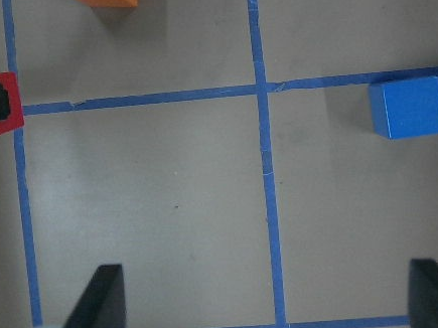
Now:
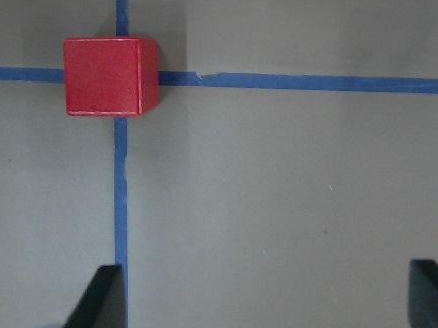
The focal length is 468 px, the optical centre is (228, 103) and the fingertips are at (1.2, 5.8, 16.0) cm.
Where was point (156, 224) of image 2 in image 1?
[52, 218]
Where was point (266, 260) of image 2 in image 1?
[136, 233]
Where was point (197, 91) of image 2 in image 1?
[71, 114]
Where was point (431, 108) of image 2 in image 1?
[237, 106]
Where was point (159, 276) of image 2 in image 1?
[58, 257]
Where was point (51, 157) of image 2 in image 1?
out of view
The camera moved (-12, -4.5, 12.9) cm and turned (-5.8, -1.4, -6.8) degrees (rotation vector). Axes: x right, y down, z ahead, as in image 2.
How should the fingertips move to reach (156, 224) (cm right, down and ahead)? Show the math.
Match in image 1: (52, 218)
Lens distortion: small
Without the rotation = (52, 218) rotated by (5.8, 1.4, 6.8) degrees = (59, 148)
Parallax in x = 59 - 156 = -97 px
Pixels from centre = 59 - 228 = -169 px
Depth = (focal length · move right - pixels from centre · move ahead) / parallax = (468 · (-12) - (-169) · 12.9) / (-97) = (-5616 - (-2180.1)) / (-97) = -3435.9 / (-97) = 35.4 cm
Right of the camera = (x - centre x) · depth / focal length = (156 - 228) · 35.4 / 468 = -5.4 cm
Down from the camera = (y - centre y) · depth / focal length = (224 - 103) · 35.4 / 468 = 9.2 cm
Offset = (right, down, depth) - fingertips = (-5.4, 9.2, 35.4) - (1.2, 5.8, 16.0) = (-6.6, 3.4, 19.4) cm
Between the fingers? no
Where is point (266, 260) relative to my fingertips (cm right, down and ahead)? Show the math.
Match in image 1: (136, 233)
Lens distortion: small
Without the rotation = (136, 233) rotated by (5.8, 1.4, 6.8) degrees = (138, 172)
Parallax in x = 138 - 266 = -128 px
Pixels from centre = 138 - 228 = -90 px
Depth = (focal length · move right - pixels from centre · move ahead) / parallax = (468 · (-12) - (-90) · 12.9) / (-128) = (-5616 - (-1161)) / (-128) = -4455 / (-128) = 34.8 cm
Right of the camera = (x - centre x) · depth / focal length = (266 - 228) · 34.8 / 468 = 2.8 cm
Down from the camera = (y - centre y) · depth / focal length = (260 - 103) · 34.8 / 468 = 11.7 cm
Offset = (right, down, depth) - fingertips = (2.8, 11.7, 34.8) - (1.2, 5.8, 16.0) = (1.6, 5.9, 18.8) cm
Between the fingers? no
